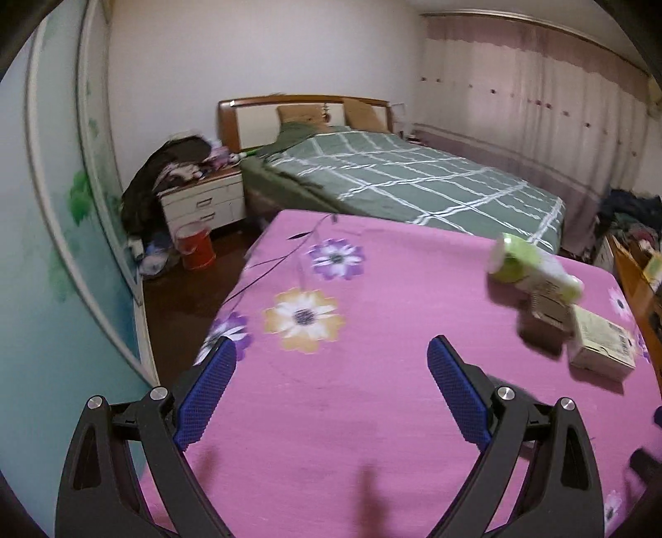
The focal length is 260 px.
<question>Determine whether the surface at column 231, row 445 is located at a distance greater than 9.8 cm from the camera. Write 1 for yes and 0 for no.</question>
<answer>1</answer>
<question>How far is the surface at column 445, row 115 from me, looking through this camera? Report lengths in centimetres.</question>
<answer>244.3 cm</answer>
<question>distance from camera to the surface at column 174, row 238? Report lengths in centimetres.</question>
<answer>142.9 cm</answer>
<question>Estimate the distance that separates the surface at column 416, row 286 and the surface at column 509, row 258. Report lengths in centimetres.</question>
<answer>11.8 cm</answer>
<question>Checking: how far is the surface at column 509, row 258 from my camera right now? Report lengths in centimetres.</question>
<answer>23.2 cm</answer>
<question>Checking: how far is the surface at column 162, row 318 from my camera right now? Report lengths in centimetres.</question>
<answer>116.8 cm</answer>
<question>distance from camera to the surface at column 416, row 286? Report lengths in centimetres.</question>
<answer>25.4 cm</answer>
